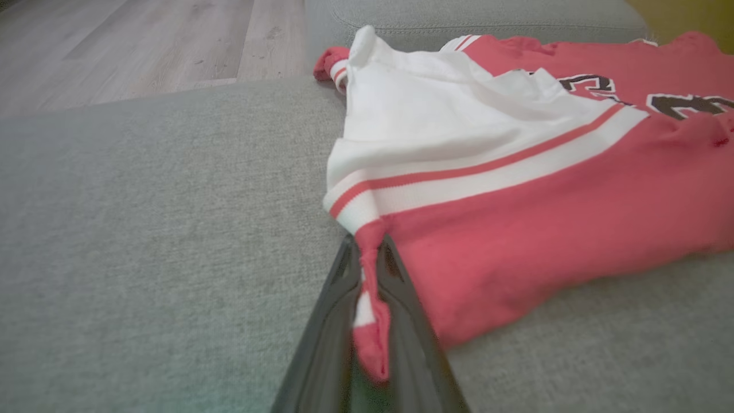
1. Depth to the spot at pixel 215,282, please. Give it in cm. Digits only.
9.3
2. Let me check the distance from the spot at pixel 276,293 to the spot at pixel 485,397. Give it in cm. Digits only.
6.8
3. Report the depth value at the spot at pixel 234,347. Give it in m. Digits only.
0.081
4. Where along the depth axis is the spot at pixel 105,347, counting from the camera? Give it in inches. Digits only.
3.2
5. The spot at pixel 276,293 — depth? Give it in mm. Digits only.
91
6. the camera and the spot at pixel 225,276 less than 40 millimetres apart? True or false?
False
